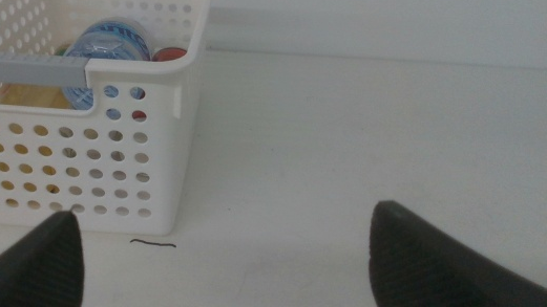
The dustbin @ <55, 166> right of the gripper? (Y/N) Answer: N
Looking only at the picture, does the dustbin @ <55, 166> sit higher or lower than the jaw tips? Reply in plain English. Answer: In the picture, the dustbin @ <55, 166> appears higher than the jaw tips.
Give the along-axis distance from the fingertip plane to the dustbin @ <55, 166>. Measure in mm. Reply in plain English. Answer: The approach depth from the fingertips to the dustbin @ <55, 166> is about 164 millimetres.
